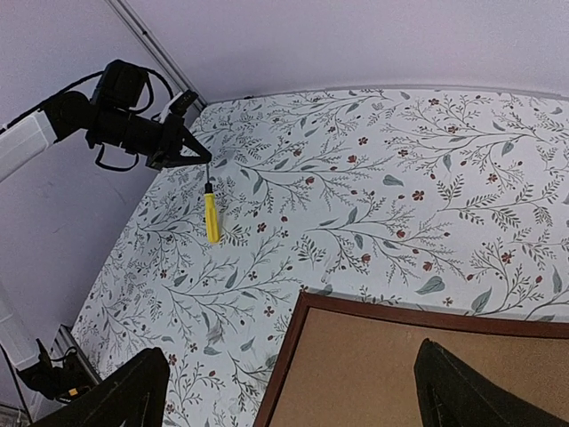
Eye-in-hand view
To be level with the screwdriver at column 212, row 218, the gripper must still advance 38.2 cm.
For the fingers to line up with the screwdriver at column 212, row 218, the hand should shift 12.2 cm to the left.
